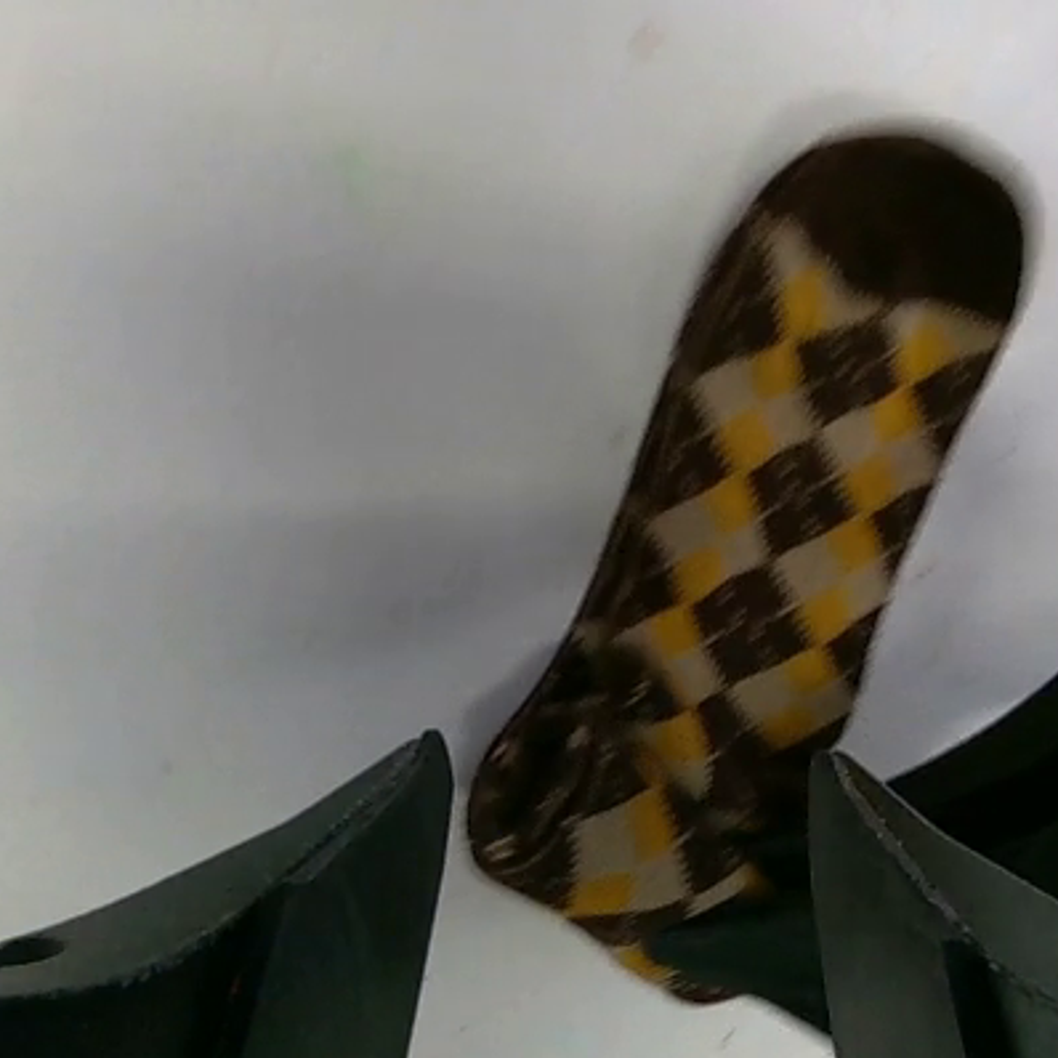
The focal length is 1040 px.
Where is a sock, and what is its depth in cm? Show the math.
Pixel: (841, 338)
Edge pixels: (581, 926), (939, 145)
Size in pixels = √((939 - 581)² + (926 - 145)²) = 859 px
True size ≈ 19.6 cm
Depth = focal length × true size / size in pixels = 1040 × 19.6 / 859 = 23.7 cm
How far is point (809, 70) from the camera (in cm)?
21.6
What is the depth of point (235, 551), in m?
0.187
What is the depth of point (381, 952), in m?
0.115
